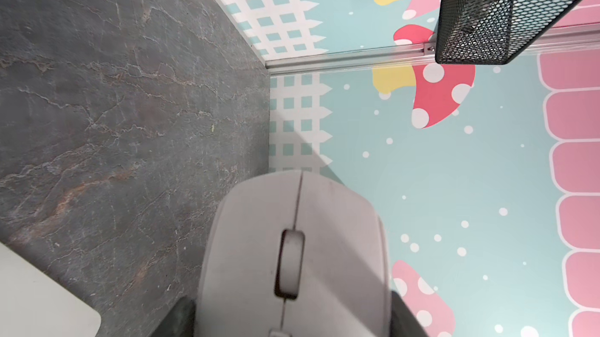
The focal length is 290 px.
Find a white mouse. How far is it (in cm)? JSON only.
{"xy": [292, 318], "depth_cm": 7.3}
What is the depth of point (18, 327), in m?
0.184
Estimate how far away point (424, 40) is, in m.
0.685
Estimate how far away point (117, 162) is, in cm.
27.4
